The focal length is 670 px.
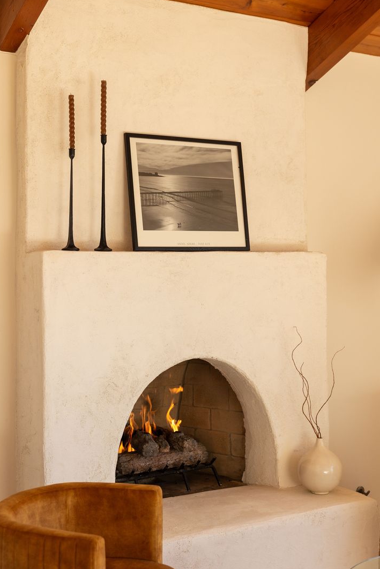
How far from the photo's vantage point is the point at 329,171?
4188mm

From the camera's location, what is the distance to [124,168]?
132 inches

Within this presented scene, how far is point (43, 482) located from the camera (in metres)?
2.98

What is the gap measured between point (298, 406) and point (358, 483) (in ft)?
3.10

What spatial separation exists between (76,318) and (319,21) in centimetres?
220

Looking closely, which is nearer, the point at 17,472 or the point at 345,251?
the point at 17,472

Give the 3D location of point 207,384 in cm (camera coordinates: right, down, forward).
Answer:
(10, 59, 395)

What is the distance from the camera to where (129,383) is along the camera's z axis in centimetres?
318

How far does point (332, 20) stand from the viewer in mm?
3688

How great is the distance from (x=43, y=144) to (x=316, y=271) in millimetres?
1598

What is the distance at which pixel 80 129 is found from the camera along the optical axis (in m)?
3.26

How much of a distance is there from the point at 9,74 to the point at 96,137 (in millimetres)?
523

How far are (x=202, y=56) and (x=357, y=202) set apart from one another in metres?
1.41

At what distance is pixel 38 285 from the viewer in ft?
9.88

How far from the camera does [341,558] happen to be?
3351mm

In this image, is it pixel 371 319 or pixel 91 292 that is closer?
pixel 91 292

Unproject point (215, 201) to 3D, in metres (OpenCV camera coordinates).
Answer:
(0.14, -0.44, 3.53)

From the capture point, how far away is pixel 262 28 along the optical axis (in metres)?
3.72

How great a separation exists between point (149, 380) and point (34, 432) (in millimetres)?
592

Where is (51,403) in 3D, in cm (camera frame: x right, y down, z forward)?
(-62, 53, 299)
